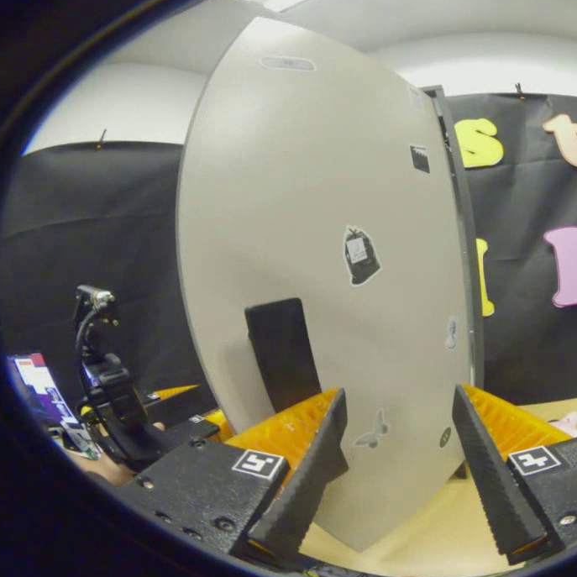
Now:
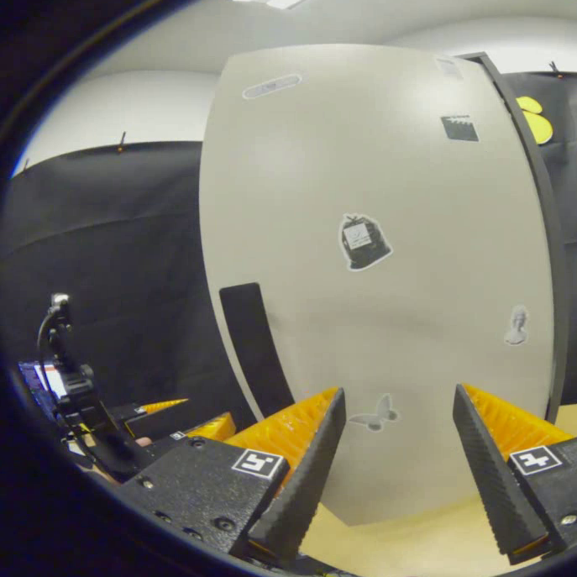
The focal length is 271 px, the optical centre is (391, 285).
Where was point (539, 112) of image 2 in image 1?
[493, 135]
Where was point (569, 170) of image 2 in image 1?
[514, 191]
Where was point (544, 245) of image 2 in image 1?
[460, 265]
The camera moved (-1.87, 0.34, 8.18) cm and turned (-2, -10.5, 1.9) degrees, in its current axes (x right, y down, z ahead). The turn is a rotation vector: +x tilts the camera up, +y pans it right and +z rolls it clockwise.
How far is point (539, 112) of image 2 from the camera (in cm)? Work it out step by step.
Match in image 1: (493, 135)
Lens distortion: too large to triangulate
Depth ≈ 85.4 cm
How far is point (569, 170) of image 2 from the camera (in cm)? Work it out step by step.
Match in image 1: (514, 191)
Lens distortion: too large to triangulate
Depth ≈ 81.2 cm
